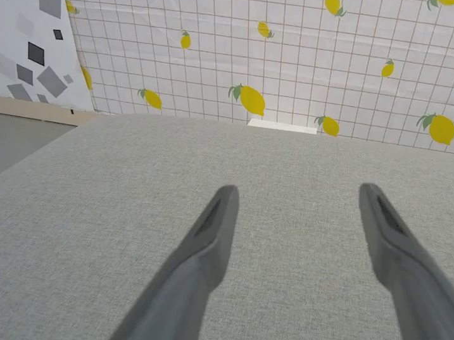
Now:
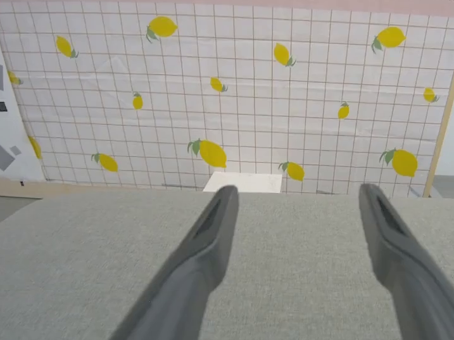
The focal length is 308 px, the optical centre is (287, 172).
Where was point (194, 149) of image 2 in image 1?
[234, 93]
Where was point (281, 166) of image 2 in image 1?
[317, 119]
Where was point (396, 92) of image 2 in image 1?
[445, 54]
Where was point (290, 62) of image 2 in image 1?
[340, 12]
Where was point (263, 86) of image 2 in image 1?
[309, 35]
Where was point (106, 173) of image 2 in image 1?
[150, 109]
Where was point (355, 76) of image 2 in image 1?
[405, 33]
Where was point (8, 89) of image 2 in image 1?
[65, 18]
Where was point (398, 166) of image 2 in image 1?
[435, 133]
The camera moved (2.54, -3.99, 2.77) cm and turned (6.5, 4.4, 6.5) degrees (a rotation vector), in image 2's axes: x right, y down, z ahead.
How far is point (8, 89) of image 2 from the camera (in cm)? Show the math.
Same point in image 1: (65, 18)
Lens distortion: too large to triangulate
Estimated depth ≈ 85.2 cm
